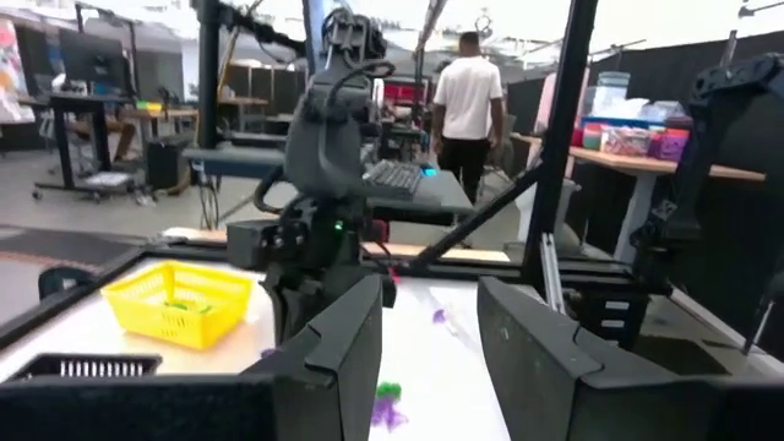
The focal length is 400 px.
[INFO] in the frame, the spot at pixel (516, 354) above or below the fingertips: below
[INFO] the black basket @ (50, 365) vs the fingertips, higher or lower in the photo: lower
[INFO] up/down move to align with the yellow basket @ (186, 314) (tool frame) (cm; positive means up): -20
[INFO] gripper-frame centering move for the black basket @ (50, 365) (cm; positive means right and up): (-33, -19)
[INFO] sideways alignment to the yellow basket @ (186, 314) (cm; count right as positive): -25
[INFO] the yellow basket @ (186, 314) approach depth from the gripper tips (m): 0.30
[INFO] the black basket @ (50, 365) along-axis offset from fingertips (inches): 8
